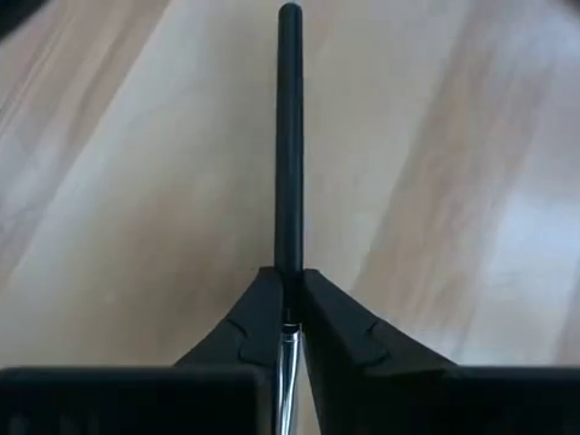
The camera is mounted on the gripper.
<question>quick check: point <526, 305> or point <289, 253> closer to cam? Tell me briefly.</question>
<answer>Should be point <289, 253>.</answer>
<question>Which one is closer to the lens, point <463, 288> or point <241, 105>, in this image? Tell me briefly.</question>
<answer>Looks like point <241, 105>.</answer>
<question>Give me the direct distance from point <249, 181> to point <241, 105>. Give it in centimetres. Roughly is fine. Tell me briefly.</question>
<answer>Looks like 2 cm.</answer>
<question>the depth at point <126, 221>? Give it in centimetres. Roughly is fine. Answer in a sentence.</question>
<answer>It's about 10 cm away.</answer>
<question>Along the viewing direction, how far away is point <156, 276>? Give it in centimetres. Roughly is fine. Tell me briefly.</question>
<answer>Maybe 10 cm.</answer>
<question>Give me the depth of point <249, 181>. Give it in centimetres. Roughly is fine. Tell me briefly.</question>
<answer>About 11 cm from the camera.</answer>
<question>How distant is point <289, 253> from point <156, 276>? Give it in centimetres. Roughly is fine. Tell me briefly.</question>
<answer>Best guess: 4 cm.</answer>
